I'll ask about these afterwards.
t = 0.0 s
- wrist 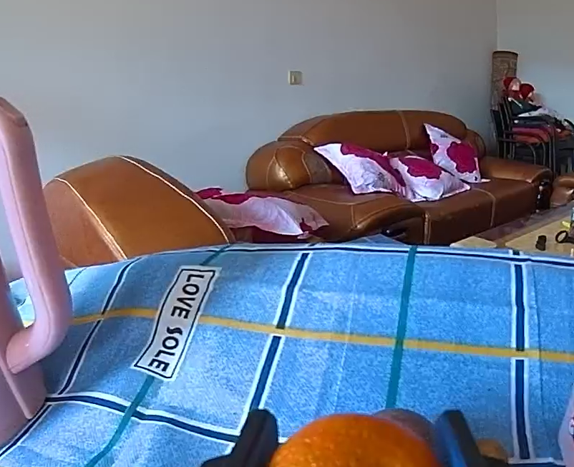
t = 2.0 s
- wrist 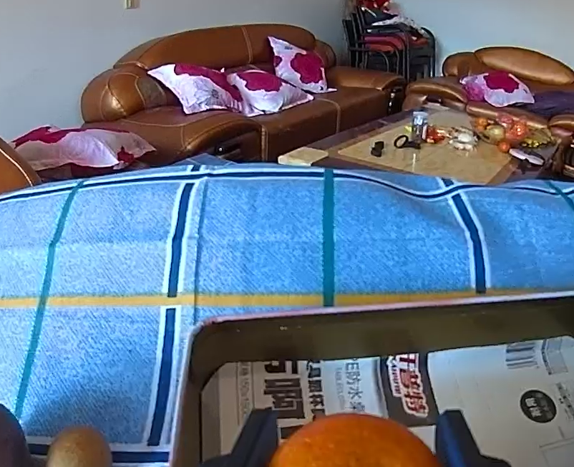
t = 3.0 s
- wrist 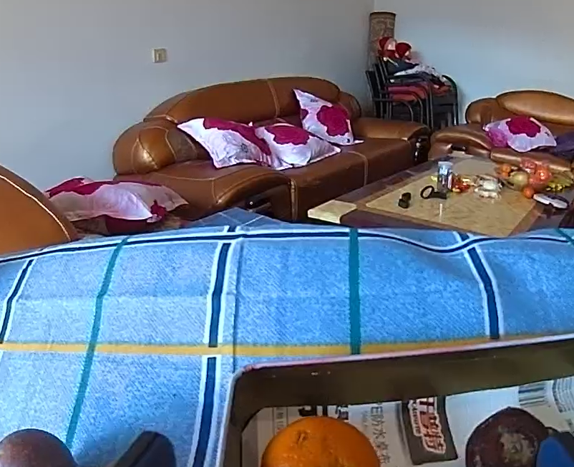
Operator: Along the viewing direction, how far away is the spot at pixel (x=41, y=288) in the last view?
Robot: 0.27 m
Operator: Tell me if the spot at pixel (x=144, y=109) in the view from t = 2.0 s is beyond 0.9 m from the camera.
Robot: yes
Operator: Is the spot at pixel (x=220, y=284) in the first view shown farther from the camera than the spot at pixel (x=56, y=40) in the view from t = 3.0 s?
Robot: no
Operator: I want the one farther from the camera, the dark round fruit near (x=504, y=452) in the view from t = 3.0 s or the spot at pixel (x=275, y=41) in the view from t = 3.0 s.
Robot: the spot at pixel (x=275, y=41) in the view from t = 3.0 s
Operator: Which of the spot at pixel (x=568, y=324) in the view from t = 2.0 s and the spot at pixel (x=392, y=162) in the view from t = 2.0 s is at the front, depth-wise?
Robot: the spot at pixel (x=568, y=324) in the view from t = 2.0 s
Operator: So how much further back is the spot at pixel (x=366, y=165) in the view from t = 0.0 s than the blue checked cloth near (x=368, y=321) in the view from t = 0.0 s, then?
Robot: 1.92 m
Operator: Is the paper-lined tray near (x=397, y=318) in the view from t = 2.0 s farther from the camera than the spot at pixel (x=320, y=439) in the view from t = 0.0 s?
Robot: yes
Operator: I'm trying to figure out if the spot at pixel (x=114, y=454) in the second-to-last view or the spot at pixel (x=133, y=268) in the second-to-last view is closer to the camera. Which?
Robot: the spot at pixel (x=114, y=454) in the second-to-last view
